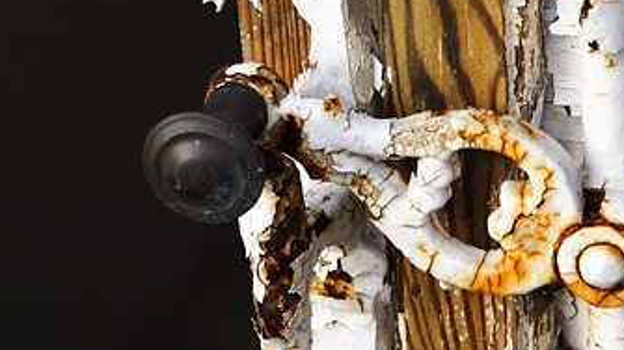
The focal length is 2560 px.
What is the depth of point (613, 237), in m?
0.588
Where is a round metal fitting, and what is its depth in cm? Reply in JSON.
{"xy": [604, 265], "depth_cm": 58.7}
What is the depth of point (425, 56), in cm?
61.1
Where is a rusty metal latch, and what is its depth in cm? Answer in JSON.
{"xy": [364, 157], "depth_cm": 60.5}
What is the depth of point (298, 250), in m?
0.614
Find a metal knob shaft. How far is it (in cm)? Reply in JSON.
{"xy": [209, 157], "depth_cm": 56.5}
